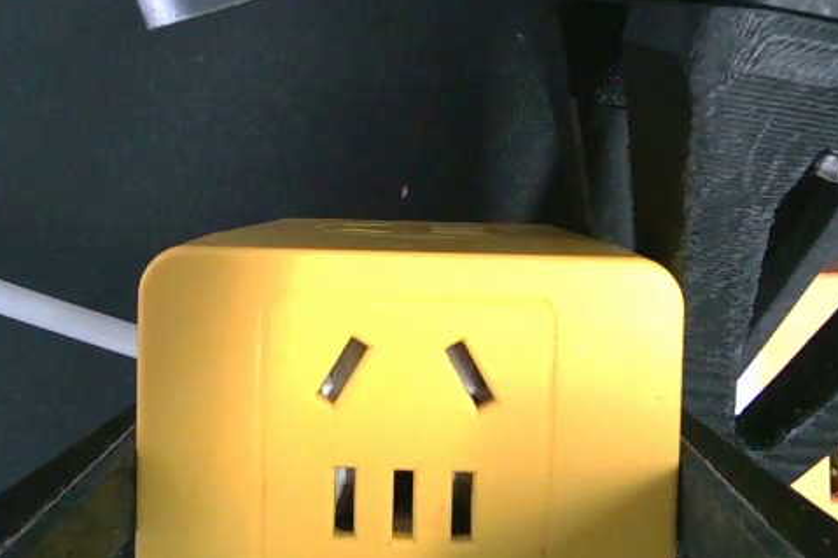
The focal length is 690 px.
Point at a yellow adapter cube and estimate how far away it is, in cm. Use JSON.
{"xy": [401, 417], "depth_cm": 7.1}
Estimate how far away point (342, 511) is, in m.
0.073
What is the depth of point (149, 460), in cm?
7.2
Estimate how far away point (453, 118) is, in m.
0.163
